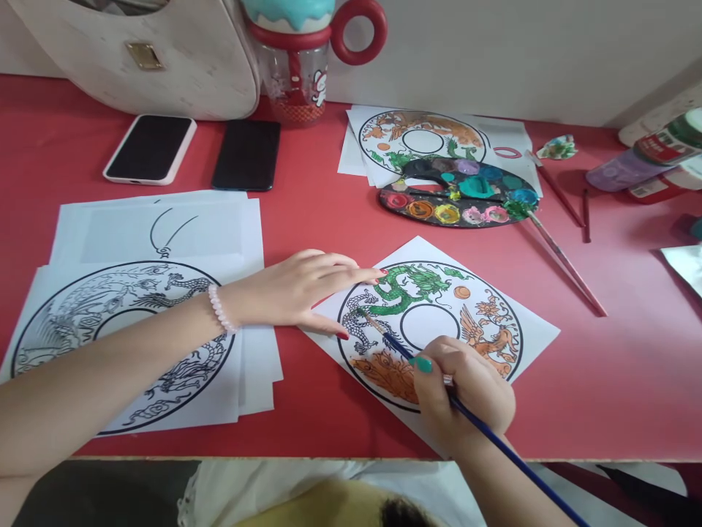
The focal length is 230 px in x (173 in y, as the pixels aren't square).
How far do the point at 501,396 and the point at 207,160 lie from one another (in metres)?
0.429

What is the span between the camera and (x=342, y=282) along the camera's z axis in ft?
0.660

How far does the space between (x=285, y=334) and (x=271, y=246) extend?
12.8 centimetres

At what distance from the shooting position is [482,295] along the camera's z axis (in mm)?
273

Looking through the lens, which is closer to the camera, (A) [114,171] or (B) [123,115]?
(A) [114,171]

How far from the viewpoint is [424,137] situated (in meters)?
0.359

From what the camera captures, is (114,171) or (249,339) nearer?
(249,339)

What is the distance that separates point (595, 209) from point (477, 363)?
1.233 feet

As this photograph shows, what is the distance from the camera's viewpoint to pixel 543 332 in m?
0.264

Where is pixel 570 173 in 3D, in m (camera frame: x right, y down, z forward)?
(0.332, -0.182, 0.376)

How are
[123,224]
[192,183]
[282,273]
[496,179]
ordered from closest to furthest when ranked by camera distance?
1. [282,273]
2. [123,224]
3. [192,183]
4. [496,179]

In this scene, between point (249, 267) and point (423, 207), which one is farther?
point (423, 207)

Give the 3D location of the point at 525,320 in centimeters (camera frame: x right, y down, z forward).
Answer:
(18.7, 8.2, 26.6)

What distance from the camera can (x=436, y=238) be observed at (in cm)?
29.4

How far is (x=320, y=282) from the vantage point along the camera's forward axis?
201 millimetres

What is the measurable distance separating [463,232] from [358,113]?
0.990ft

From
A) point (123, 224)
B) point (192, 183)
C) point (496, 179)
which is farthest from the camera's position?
point (496, 179)

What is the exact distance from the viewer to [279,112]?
31.8cm

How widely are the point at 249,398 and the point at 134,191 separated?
1.101ft

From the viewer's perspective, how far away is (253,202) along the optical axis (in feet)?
0.913

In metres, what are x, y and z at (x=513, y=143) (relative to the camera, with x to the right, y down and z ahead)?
(0.254, -0.251, 0.382)

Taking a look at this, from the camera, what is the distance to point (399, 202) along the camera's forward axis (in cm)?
30.4

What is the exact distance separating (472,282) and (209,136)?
0.435 m
